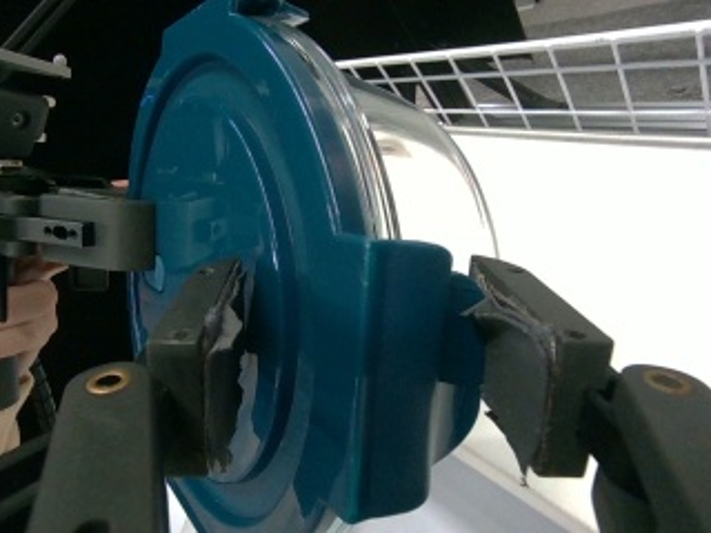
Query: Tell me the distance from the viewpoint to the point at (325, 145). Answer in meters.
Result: About 0.082 m from the camera.
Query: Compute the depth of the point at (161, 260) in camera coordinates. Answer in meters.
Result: The camera is 0.168 m from the point at (161, 260).
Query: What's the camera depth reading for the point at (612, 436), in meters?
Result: Close to 0.065 m.
